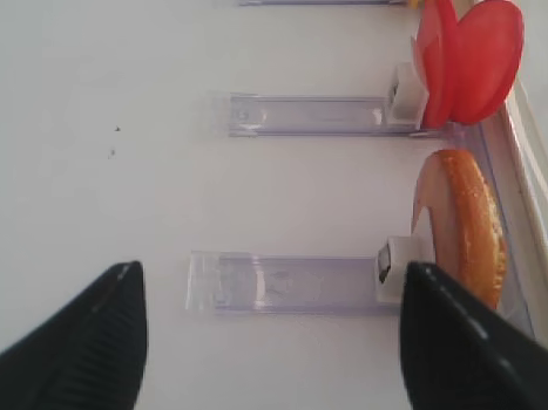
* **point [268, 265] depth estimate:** 13.7 in
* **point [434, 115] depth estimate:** 14.2 in
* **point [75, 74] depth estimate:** 17.2 in
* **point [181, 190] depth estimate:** 14.9 in
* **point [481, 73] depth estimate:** 13.4 in
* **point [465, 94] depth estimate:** 13.9 in
